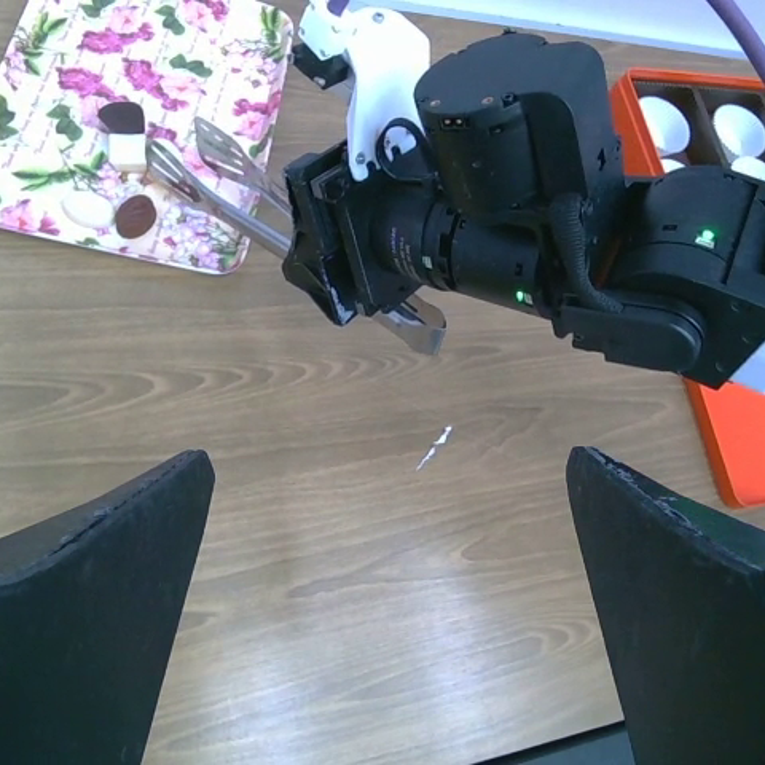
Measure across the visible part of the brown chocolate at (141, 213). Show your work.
True size ≈ 3.3 cm
Edges: (116, 226), (155, 207)
Size in the image = √((155 - 116)² + (226 - 207)²) = 43 px
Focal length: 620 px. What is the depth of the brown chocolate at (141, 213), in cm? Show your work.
Distance = focal length × true size / size in the image = 620 × 3.3 / 43 = 47.6 cm
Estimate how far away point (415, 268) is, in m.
0.321
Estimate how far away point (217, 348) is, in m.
0.471
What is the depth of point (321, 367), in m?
0.491
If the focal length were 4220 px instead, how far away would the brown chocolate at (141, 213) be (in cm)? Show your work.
Distance = focal length × true size / size in the image = 4220 × 3.3 / 43 = 323.9 cm
